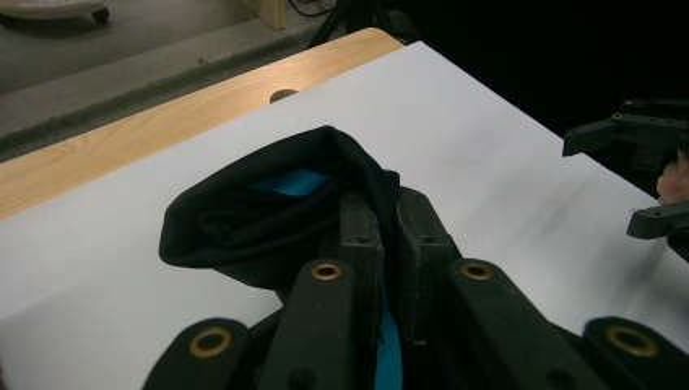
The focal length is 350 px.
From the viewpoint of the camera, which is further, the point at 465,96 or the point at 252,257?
the point at 465,96

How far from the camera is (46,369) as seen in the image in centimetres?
25.9

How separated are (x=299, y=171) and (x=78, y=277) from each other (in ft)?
0.961

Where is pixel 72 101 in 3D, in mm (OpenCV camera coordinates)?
(-979, -337, 1255)

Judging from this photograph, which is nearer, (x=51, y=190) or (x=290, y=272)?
(x=290, y=272)

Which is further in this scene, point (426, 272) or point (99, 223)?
point (99, 223)

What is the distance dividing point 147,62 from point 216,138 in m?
1.299

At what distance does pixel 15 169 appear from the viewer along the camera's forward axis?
1.233 feet

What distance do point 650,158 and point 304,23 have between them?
170.5cm

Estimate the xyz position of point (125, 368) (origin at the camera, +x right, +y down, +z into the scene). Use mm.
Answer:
(-166, 131, 265)

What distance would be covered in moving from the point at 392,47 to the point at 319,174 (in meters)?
0.545

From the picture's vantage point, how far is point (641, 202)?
42.5cm

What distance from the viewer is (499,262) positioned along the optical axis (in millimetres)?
355

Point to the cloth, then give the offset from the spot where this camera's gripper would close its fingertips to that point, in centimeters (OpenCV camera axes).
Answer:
(268, 220), offset (-3.5, 0.1, 0.6)

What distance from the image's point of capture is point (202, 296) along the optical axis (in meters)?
0.302

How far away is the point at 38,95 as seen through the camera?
49.34 inches

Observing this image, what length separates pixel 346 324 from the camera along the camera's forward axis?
56 millimetres

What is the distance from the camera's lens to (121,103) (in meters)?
1.281
